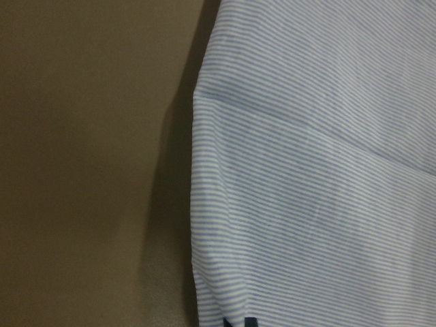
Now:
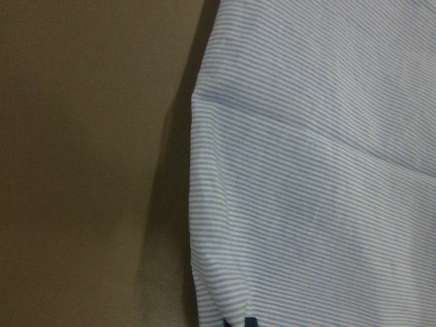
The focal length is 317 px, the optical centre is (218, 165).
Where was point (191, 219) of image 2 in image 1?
[193, 217]
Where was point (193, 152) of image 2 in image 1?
[194, 150]
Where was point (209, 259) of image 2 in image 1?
[211, 258]
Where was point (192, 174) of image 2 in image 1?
[193, 172]
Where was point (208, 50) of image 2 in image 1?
[210, 46]
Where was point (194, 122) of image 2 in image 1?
[195, 119]
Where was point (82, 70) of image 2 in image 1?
[83, 68]
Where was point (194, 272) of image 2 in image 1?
[195, 271]
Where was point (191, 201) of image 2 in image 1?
[193, 199]
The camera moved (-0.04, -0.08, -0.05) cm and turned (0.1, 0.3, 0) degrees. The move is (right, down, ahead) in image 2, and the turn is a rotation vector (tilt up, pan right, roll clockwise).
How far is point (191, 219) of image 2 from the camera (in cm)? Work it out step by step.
Same point in image 1: (193, 217)
Lens distortion: small
Without the rotation = (193, 217) rotated by (-0.1, -0.3, 0) degrees = (191, 218)
Parallax in y = 218 − 219 = -1 px, too small to triangulate
Estimated depth ≈ 14.4 cm
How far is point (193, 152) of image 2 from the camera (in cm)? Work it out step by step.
Same point in image 1: (194, 150)
Lens distortion: small
Without the rotation = (194, 150) rotated by (-0.1, -0.3, 0) degrees = (192, 151)
Parallax in x = 192 − 193 = -1 px, too small to triangulate
Estimated depth ≈ 15.0 cm
